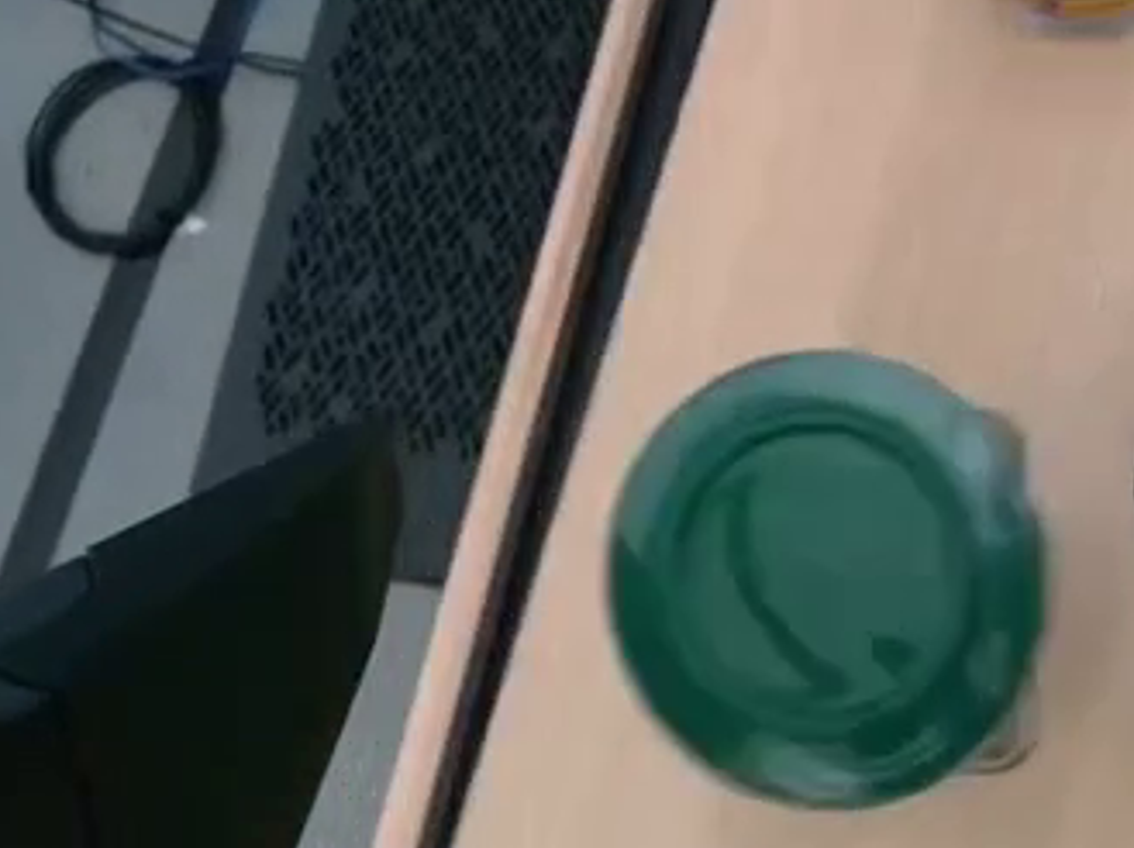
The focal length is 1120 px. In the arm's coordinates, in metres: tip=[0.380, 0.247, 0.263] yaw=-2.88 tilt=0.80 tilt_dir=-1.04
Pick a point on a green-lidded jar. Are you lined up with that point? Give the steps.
Green-lidded jar: pixel (832, 570)
Going straight down, the gripper lands at: (797, 472)
Error right in the image ~ 0.003 m
Error up in the image ~ -0.009 m
Image right, in the arm's axes = (cos(yaw), sin(yaw)) = (cos(-2.88), sin(-2.88)) = (-0.966, -0.259)
Image up, in the arm's axes = (-sin(yaw), cos(yaw)) = (0.259, -0.966)
Move = error right * image right + error up * image up = 0.003 * (-0.966, -0.259) + (-0.009) * (0.259, -0.966) = (-0.005, 0.008) m
Target = tip + move = (0.380, 0.247) + (-0.005, 0.008) = (0.375, 0.255) m
Distance to move = sqrt((-0.005)**2 + 0.008**2) = 0.009 m
Lined up (within 0.02 m)? 0.009 < 0.02, so yes
